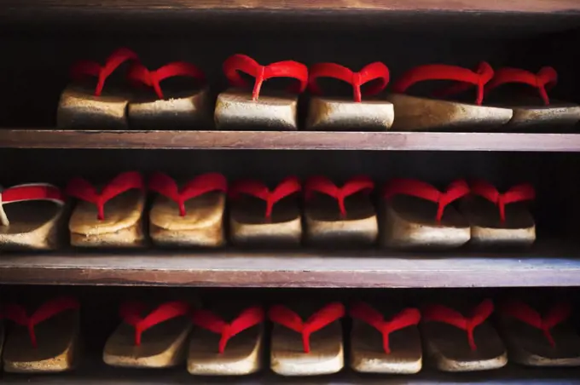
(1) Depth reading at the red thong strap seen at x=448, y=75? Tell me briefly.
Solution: 101.6 cm, roughly.
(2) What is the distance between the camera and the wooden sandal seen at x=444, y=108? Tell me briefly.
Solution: Around 101.6 cm.
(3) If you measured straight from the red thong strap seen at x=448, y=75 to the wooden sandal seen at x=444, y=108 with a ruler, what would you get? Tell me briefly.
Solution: About 4.0 cm.
